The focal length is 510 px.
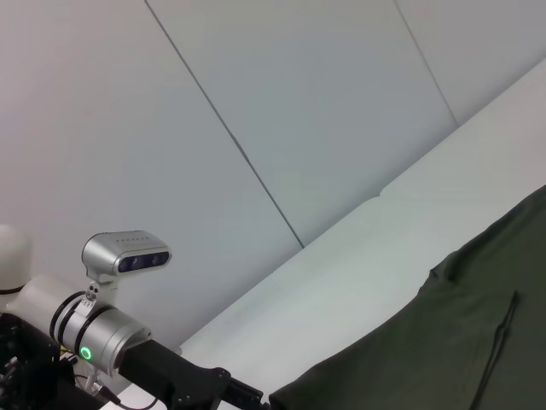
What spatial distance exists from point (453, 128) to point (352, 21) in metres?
0.283

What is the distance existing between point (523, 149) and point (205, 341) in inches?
21.37

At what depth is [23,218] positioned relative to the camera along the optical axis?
759 mm

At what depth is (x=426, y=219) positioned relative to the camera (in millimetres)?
724

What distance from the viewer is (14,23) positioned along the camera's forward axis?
721 mm

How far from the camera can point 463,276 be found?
541mm

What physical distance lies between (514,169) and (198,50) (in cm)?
49.7

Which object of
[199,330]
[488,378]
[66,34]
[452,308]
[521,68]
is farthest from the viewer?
[521,68]

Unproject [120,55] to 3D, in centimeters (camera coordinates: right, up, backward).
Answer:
(-23.4, 22.6, -77.7)

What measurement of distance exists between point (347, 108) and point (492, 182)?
0.304 metres

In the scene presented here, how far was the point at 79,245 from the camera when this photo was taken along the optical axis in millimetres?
791

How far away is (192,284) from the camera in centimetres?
85.7

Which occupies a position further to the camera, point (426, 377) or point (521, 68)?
point (521, 68)

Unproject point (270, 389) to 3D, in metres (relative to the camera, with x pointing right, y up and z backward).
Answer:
(-0.009, -0.202, -0.579)

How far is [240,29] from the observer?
0.835m

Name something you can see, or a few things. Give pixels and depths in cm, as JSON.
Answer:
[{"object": "shirt", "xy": [444, 342], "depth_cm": 46.9}, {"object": "pale wall", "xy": [299, 102], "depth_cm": 88.5}]

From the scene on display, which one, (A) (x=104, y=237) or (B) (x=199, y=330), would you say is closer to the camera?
(A) (x=104, y=237)

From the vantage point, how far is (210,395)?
449mm
